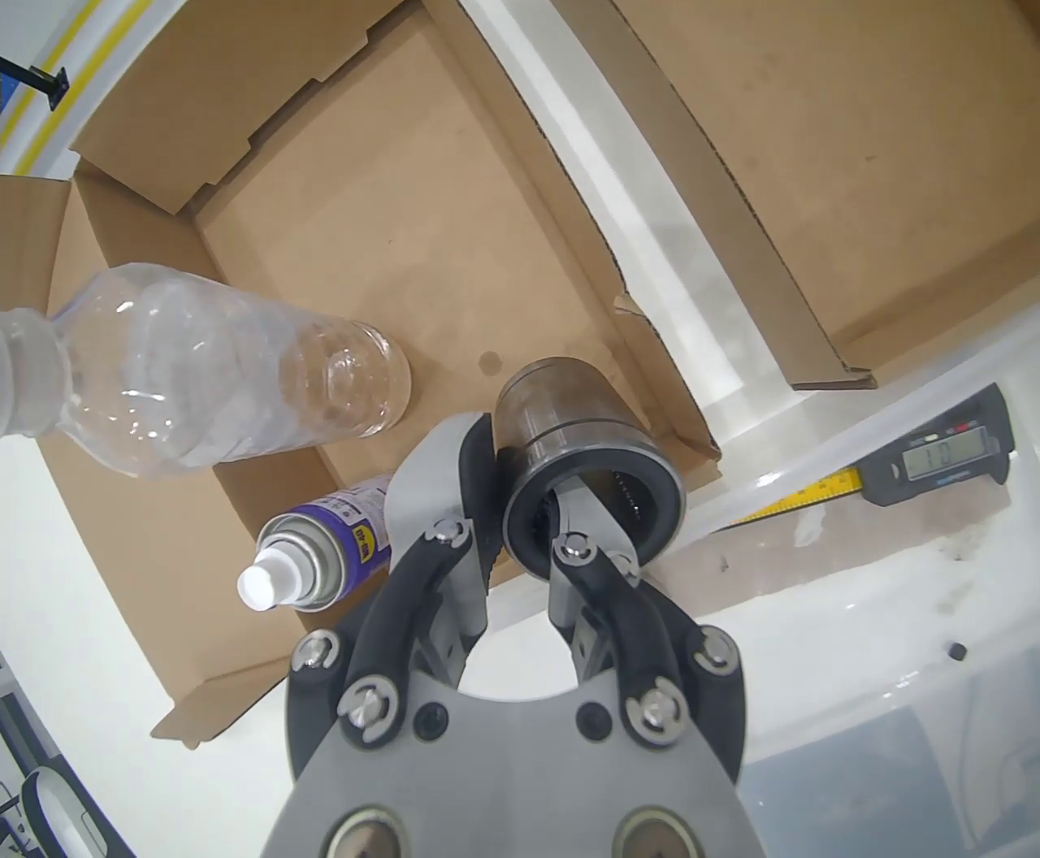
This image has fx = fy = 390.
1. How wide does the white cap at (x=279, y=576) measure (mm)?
I'd estimate 27 mm.
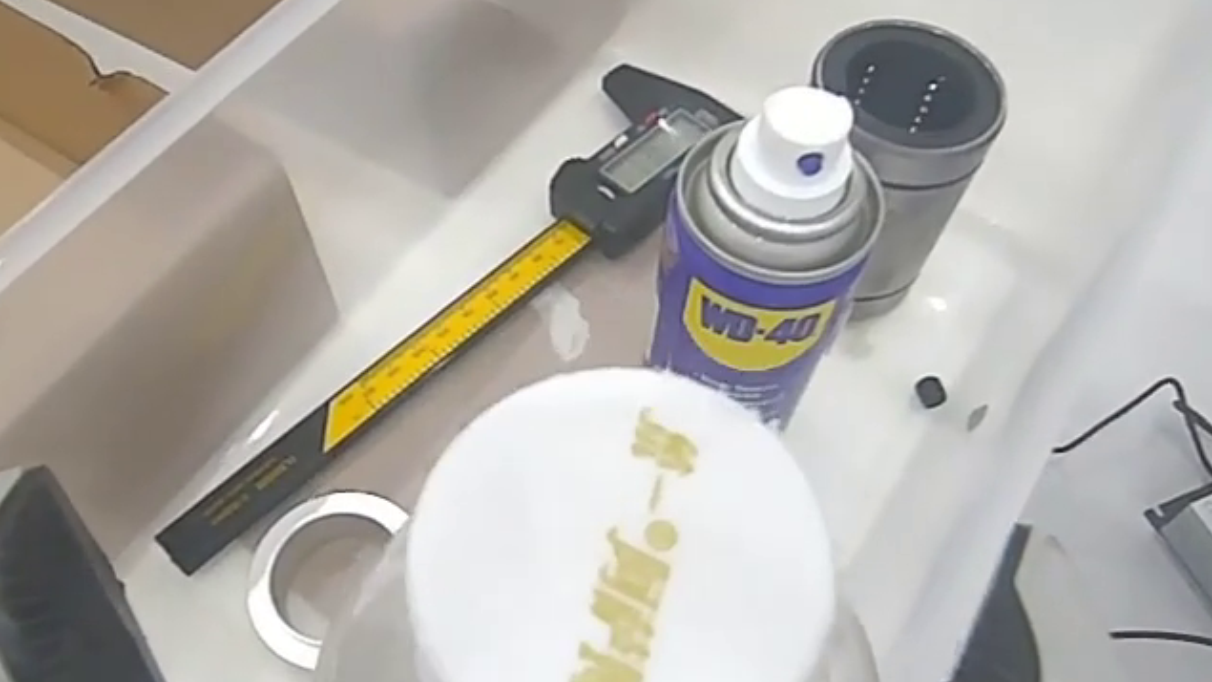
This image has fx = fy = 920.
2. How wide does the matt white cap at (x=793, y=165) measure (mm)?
I'd estimate 23 mm.
